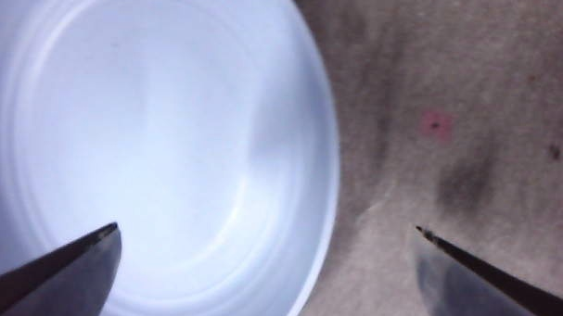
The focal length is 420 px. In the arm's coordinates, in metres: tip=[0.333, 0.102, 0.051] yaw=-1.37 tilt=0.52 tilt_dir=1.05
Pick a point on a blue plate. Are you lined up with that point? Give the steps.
Blue plate: at (147, 146)
Going straight down, the gripper lands at: (311, 214)
Gap right in the picture ≈ -0.082 m
Gap up in the picture ≈ 0.027 m
Picture right, in the arm's axes = (cos(yaw), sin(yaw)) = (cos(-1.37), sin(-1.37)) = (0.199, -0.980)
Picture up, in the arm's axes = (-sin(yaw), cos(yaw)) = (0.980, 0.199)
Move = gap right * picture right + gap up * picture up = -0.082 * (0.199, -0.980) + 0.027 * (0.980, 0.199) = (0.010, 0.086) m
New position = tip + move = (0.333, 0.102) + (0.010, 0.086) = (0.343, 0.188) m
Length of the move = sqrt(0.010^2 + 0.086^2) = 0.087 m
Lined up (within 0.02 m)? 0.087 >= 0.02, so no
